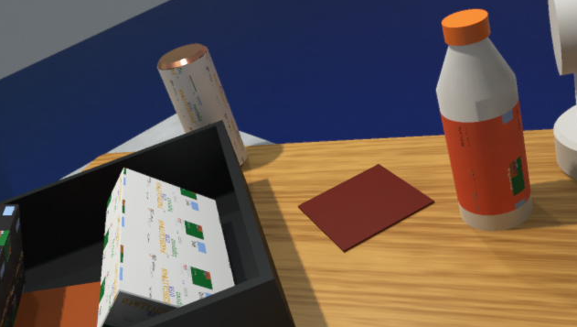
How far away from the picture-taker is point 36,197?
1.948 ft

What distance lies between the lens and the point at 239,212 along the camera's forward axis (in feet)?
1.955

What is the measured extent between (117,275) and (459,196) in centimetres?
25.5

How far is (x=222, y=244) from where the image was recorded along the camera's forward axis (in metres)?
0.509

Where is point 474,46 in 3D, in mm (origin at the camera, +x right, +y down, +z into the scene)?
(122, -77, 414)

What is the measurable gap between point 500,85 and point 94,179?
377mm

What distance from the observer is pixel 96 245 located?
0.620 metres

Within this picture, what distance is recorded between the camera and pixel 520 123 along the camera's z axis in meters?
0.442

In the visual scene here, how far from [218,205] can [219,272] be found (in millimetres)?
156

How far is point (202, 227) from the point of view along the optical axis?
517 millimetres

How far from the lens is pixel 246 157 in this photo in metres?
0.681

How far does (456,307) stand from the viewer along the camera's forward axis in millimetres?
419

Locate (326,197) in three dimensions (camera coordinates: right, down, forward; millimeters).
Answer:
(35, 31, 574)

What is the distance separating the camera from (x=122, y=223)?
0.461 m

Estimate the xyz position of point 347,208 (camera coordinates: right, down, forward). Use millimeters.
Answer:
(52, 39, 549)
